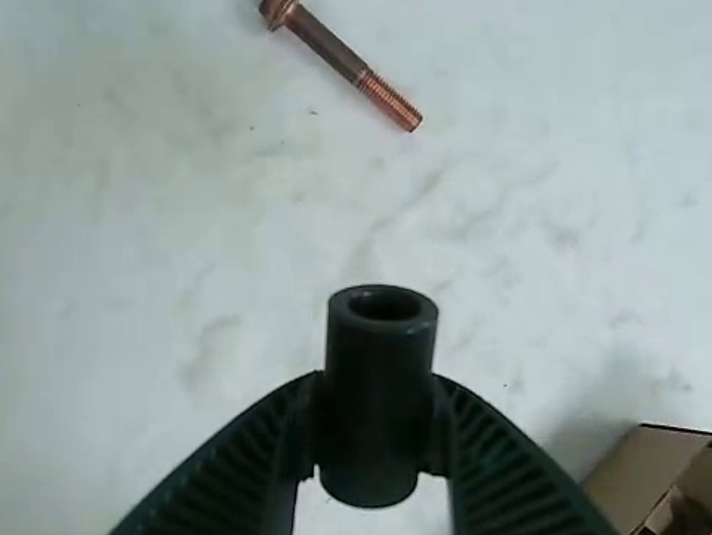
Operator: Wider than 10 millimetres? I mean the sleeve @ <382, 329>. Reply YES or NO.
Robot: YES.
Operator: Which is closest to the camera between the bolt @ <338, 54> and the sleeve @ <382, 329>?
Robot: The sleeve.
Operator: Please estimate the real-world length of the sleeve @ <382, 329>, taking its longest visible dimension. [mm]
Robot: Approx. 43 millimetres.
